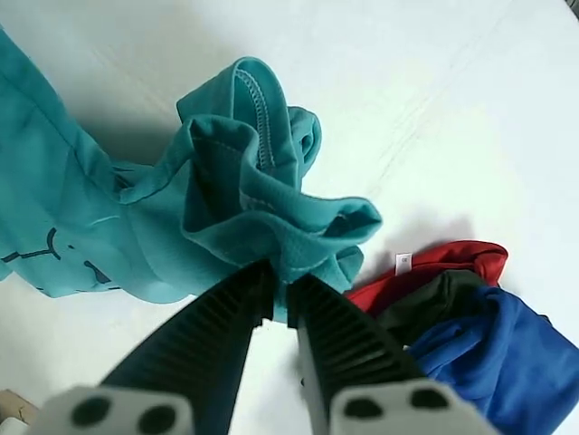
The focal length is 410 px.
Measured from the camera, the closer of the spot at (377,154) and the spot at (555,260) is the spot at (377,154).
The camera is separated from the spot at (128,144) by 0.26 metres.
Depth-wise, the spot at (424,303) exceeds the spot at (37,260) by 0.04 metres.
The spot at (322,166) is at a depth of 0.30 metres.
The camera sees the spot at (319,105) at a depth of 0.30 metres.
